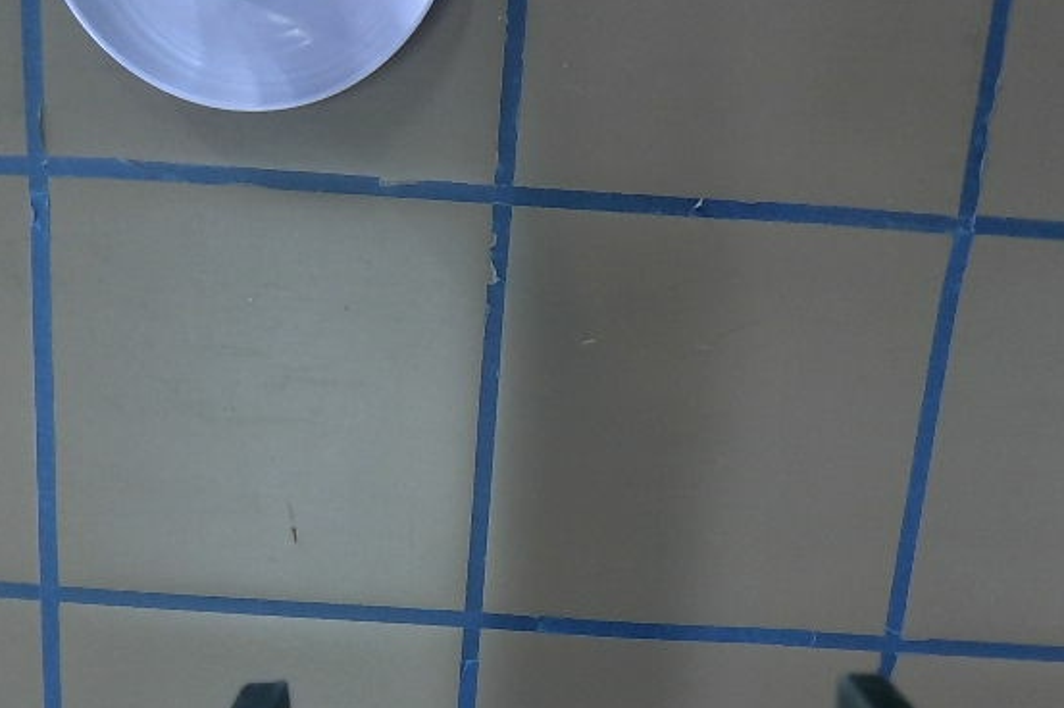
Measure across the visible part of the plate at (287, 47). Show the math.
True size ≈ 16.7 cm
Edges: (74, 12), (426, 12)
Apparent size = 426 - 74 = 352 px
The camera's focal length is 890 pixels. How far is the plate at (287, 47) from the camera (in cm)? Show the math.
Depth = focal length × true size / apparent size = 890 × 16.7 / 352 = 42.2 cm
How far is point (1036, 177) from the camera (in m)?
0.461
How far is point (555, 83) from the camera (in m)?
0.453
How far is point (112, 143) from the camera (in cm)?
46.1
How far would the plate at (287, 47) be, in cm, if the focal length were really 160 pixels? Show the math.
Depth = focal length × true size / apparent size = 160 × 16.7 / 352 = 7.6 cm
